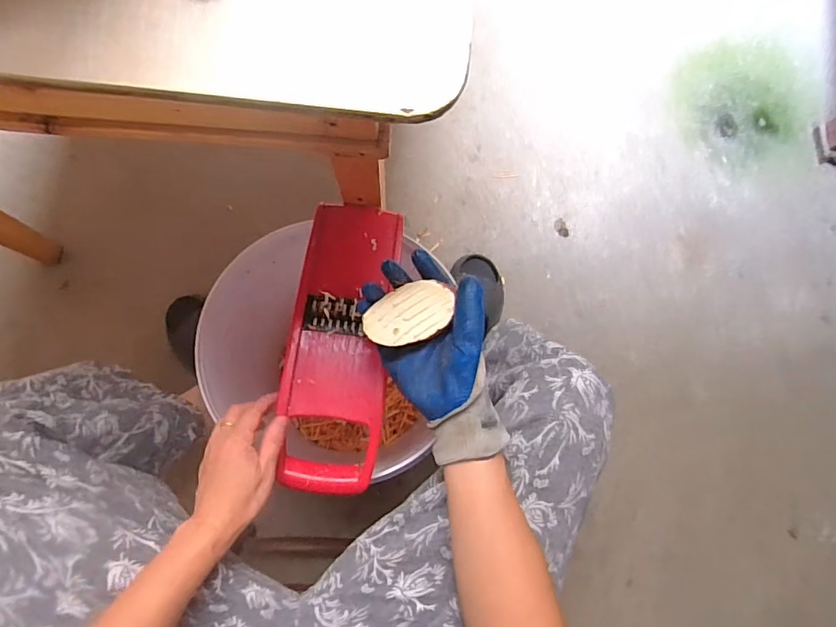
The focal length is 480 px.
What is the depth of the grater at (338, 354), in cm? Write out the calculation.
Endpoints: (353, 205), (321, 492)
Actual span ≈ 30.5 cm
Span in the image = √((353 − 321)² + (492 − 205)²) = 289 px
Depth = focal length × actual span ÷ span in the image = 480 × 30.5 ÷ 289 = 50.7 cm
